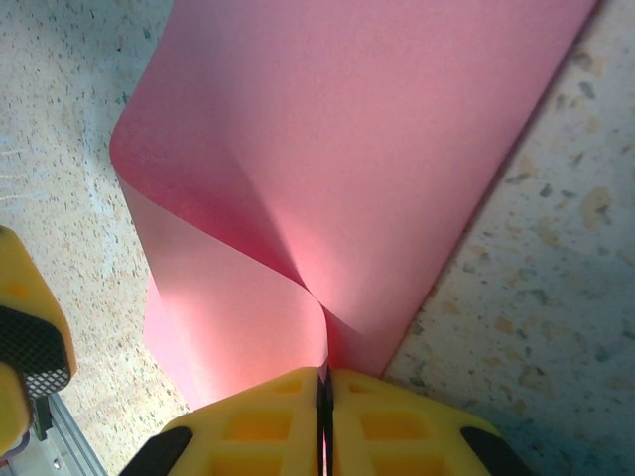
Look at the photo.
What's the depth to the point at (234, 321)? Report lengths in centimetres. Approximately 11.5 cm.
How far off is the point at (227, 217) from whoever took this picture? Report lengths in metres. Its depth is about 0.105 m.
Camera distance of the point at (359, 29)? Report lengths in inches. The point at (359, 29) sits about 2.7 in away.
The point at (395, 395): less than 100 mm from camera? Yes.
